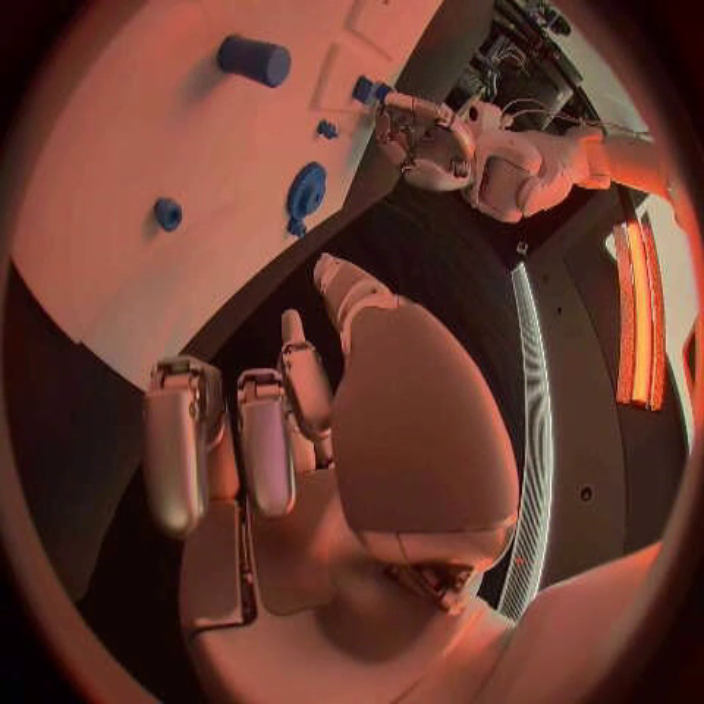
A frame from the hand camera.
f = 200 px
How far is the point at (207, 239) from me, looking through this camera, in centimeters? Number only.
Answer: 12.6
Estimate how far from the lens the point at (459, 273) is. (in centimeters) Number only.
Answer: 118.8
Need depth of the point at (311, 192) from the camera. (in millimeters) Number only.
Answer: 198
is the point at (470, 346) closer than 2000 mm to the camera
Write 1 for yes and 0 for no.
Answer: 1
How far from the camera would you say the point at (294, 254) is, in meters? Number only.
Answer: 0.320
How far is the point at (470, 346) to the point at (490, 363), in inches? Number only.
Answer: 7.7
